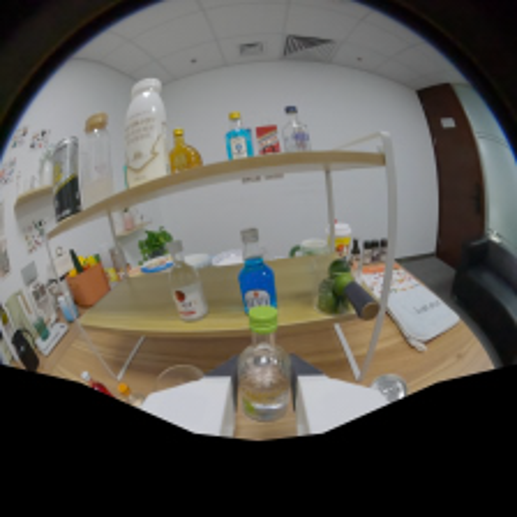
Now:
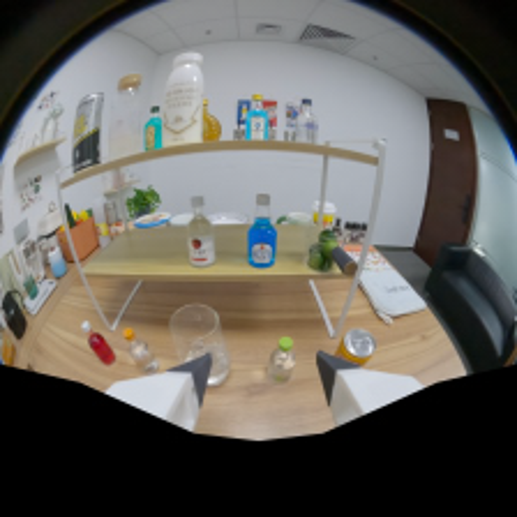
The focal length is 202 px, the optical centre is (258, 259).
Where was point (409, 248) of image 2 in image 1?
[432, 253]
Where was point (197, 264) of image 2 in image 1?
[186, 318]
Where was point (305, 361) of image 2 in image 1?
hidden
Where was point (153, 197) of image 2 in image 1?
[165, 238]
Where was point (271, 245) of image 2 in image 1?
[267, 291]
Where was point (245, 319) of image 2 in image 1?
hidden
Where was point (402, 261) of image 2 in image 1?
[427, 269]
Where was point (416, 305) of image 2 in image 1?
[449, 322]
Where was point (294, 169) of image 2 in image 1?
[305, 194]
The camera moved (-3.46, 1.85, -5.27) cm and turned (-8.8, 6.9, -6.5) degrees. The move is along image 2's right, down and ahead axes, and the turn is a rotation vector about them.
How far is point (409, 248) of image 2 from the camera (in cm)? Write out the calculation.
Match in image 1: (432, 253)
Lens distortion: too large to triangulate
Estimated depth ≈ 243.5 cm
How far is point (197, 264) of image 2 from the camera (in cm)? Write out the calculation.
Match in image 1: (186, 318)
Lens distortion: too large to triangulate
Estimated depth ≈ 27.8 cm
